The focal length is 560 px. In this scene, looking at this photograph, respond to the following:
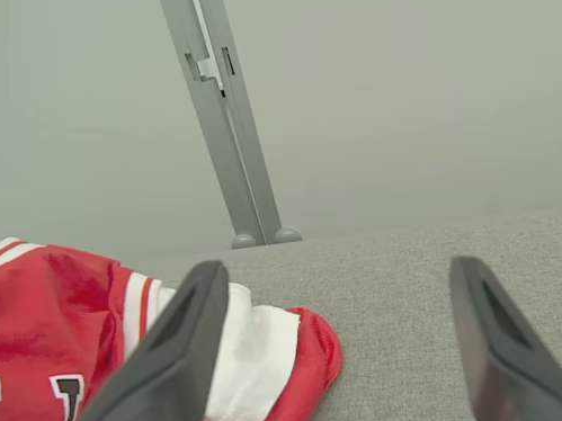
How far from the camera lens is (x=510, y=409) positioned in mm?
75

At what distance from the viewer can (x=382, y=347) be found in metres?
0.316

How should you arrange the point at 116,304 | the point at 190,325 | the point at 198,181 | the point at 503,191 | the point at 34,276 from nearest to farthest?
the point at 190,325
the point at 34,276
the point at 116,304
the point at 503,191
the point at 198,181

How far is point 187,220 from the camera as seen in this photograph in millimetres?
848

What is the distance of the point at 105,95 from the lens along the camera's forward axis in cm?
78.8

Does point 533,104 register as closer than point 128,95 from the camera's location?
Yes

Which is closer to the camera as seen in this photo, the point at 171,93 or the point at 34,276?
the point at 34,276

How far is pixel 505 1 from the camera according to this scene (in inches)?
24.95

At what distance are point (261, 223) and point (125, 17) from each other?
332mm

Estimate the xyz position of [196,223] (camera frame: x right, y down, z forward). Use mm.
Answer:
(-126, 20, 847)

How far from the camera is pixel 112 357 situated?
0.857 ft

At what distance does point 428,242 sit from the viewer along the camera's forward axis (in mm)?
436

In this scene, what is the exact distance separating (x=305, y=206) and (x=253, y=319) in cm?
50.7

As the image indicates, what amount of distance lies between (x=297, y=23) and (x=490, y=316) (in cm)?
65.4

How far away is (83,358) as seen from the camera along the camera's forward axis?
0.242 m

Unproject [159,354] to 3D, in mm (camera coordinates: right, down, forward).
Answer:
(-19, 22, 86)

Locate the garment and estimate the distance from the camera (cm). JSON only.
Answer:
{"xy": [16, 370], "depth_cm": 22.1}

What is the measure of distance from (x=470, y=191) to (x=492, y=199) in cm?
3.2
